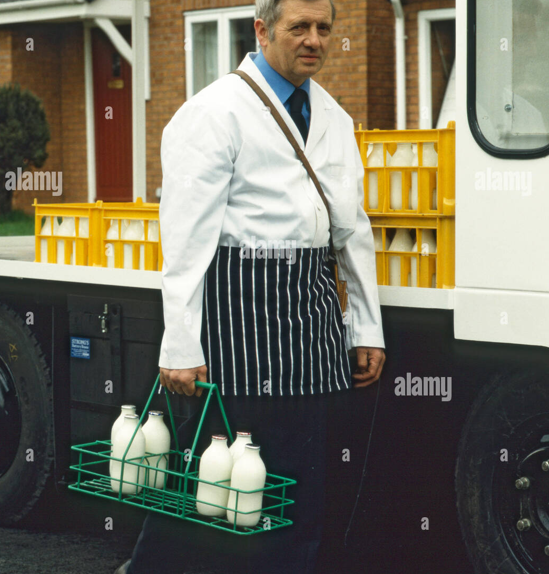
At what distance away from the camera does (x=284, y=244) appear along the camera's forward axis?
11.9 feet

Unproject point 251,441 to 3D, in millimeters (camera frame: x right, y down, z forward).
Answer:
(-70, 460, 3639)

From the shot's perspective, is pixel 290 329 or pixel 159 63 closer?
pixel 290 329

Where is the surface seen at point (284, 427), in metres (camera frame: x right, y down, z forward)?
(0.03, 0.43, 3.73)

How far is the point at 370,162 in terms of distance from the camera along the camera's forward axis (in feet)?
13.7

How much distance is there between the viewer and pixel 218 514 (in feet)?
11.9

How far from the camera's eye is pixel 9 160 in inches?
643

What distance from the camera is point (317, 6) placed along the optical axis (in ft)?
11.8

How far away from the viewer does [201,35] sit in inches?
652

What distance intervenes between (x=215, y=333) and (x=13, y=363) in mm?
1927

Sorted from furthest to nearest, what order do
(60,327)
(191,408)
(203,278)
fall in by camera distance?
(60,327) → (191,408) → (203,278)

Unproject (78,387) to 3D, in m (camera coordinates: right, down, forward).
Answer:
(-0.82, 0.42, 5.06)

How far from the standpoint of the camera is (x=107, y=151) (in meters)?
17.9

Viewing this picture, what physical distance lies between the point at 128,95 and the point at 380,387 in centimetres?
1416

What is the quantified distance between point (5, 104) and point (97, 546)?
1194 centimetres

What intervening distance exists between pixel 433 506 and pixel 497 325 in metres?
0.72

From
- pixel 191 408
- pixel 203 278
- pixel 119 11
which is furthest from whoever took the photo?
pixel 119 11

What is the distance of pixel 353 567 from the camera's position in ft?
14.8

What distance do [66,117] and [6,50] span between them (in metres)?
1.31

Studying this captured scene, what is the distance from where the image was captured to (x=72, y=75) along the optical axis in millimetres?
18140

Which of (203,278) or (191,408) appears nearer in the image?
(203,278)

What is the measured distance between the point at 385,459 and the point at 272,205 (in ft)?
3.32
